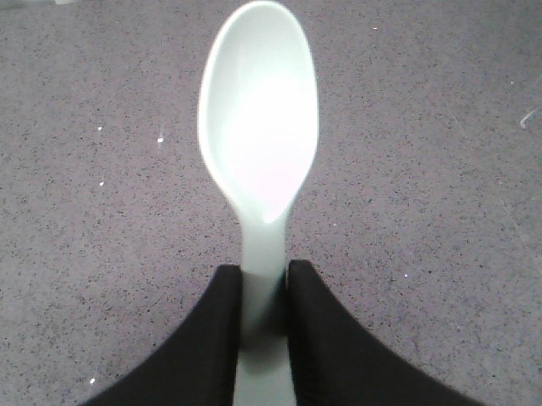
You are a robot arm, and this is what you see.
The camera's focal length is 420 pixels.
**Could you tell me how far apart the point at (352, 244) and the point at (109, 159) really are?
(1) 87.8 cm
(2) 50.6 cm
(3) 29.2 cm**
(3)

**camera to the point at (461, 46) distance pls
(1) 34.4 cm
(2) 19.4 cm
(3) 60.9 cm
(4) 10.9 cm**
(3)

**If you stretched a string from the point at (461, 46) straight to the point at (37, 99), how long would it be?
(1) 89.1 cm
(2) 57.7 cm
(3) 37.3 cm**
(2)

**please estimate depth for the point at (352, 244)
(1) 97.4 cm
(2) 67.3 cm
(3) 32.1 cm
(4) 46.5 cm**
(4)

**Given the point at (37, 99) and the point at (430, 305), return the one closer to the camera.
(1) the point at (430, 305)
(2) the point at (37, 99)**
(1)

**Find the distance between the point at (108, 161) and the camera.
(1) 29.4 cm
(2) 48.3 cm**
(2)

